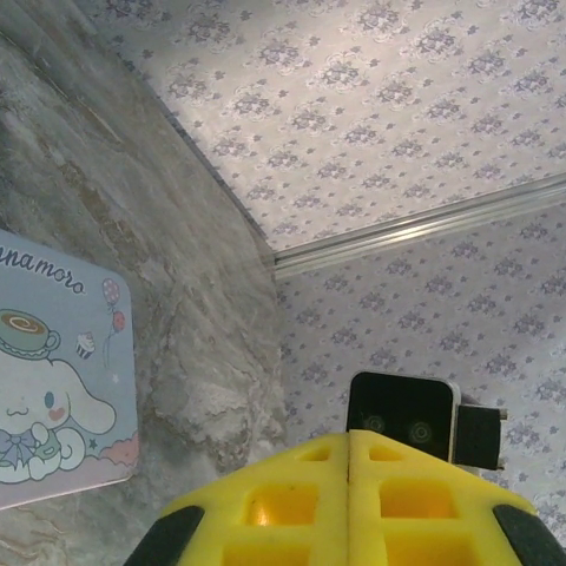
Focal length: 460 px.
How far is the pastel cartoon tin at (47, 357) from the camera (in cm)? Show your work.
Physical size ≈ 12.7 cm
Endpoints: (47, 248), (47, 497)
Apparent size = 497 − 248 = 249 px
Distance from the camera = focal length × physical size ÷ apparent size = 460 × 12.7 ÷ 249 = 23.5 cm
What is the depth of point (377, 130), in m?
0.718
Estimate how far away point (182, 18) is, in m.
0.526
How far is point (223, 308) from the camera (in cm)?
62.1
